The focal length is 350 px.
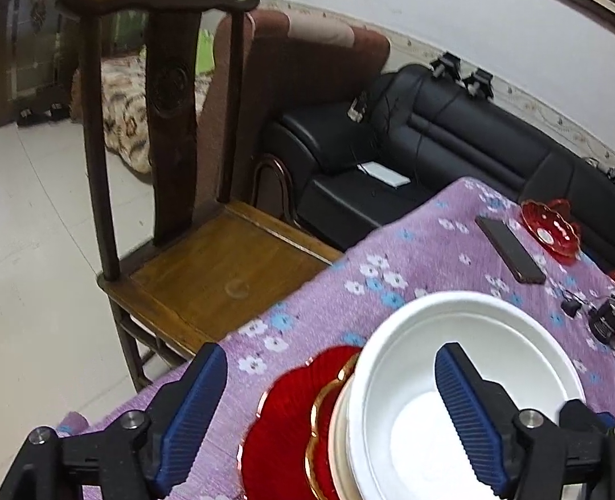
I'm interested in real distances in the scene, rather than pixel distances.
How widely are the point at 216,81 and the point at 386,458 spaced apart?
1285 millimetres

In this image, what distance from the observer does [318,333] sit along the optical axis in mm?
293

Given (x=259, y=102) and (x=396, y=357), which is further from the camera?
(x=259, y=102)

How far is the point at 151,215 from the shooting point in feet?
4.882

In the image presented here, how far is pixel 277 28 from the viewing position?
1.021 metres

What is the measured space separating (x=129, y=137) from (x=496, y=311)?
1843 mm

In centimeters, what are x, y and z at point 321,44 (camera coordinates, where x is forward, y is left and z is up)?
(121.2, -4.3, 81.0)

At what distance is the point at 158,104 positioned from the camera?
54.0 centimetres

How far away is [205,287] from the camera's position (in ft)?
2.156

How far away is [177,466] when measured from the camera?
0.216 feet

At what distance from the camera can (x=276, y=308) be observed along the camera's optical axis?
1.026 feet

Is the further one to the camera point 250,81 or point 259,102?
point 259,102

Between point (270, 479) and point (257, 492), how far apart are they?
17 millimetres

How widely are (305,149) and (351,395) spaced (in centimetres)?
119.6

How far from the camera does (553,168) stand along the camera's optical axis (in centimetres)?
119.1

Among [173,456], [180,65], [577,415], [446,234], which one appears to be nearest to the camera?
[173,456]

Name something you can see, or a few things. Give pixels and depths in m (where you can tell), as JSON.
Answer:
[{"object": "white bowl", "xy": [416, 438]}, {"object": "scalloped red plate", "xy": [286, 456], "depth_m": 0.191}]

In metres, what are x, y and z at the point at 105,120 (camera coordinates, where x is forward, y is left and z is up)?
(1.700, 1.191, 0.751)
